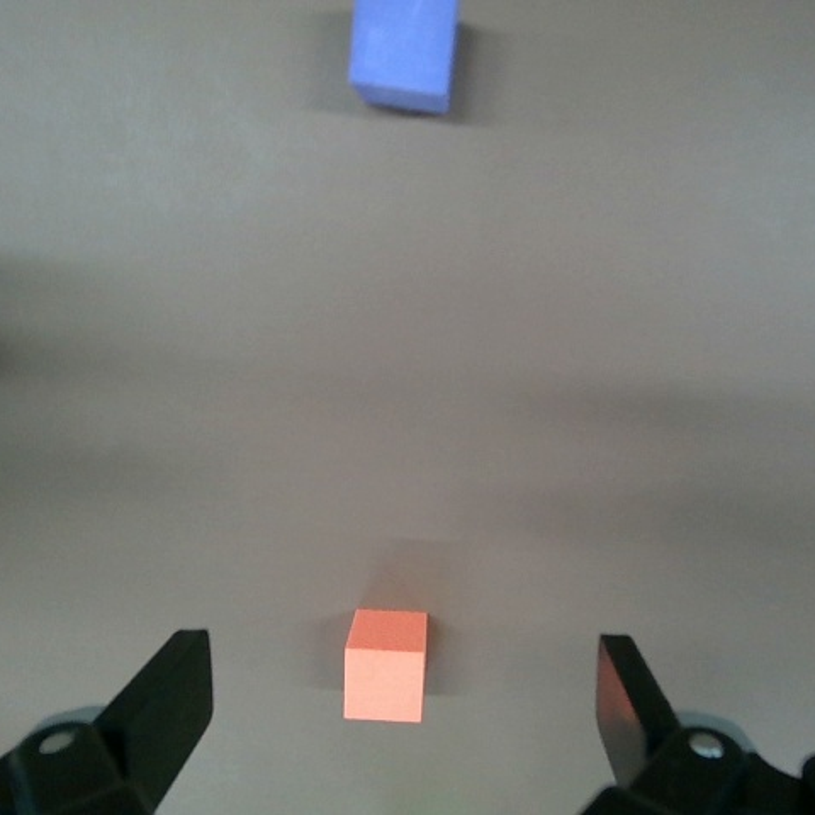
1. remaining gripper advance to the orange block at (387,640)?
32.6cm
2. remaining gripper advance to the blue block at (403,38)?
25.8cm
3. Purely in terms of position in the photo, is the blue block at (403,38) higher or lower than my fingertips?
Higher
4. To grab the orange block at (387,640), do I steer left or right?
Left
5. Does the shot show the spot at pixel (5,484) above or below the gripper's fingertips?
Above
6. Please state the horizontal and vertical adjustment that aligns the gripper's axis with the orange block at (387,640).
3.7cm left, then 15.7cm down
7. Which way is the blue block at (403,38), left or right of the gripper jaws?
Left
